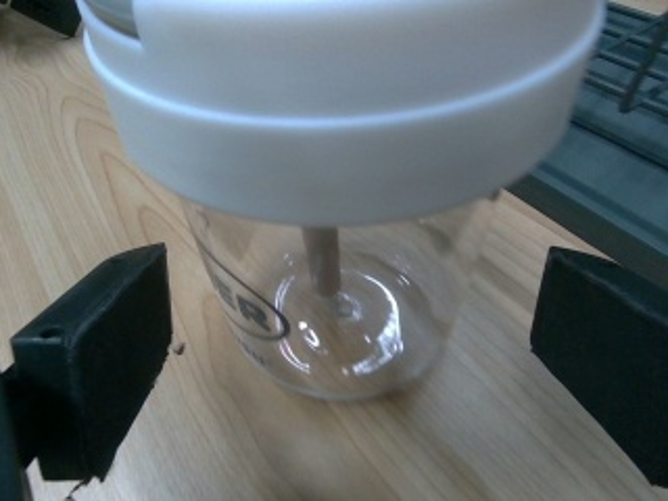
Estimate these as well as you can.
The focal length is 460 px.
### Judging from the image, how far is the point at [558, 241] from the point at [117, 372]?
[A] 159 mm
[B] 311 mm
[A] 159 mm

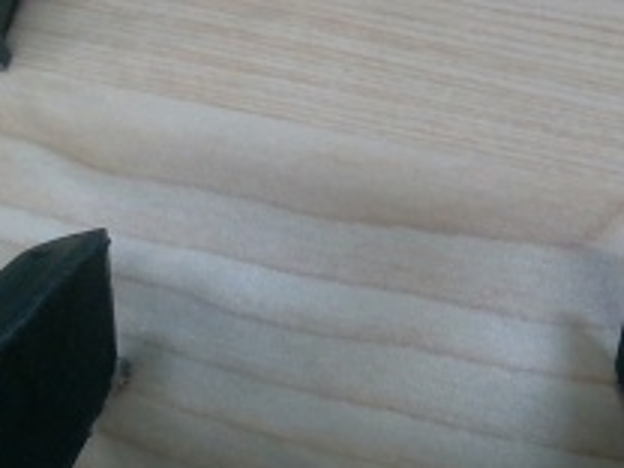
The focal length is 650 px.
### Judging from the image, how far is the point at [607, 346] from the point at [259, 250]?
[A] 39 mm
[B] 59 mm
[B] 59 mm

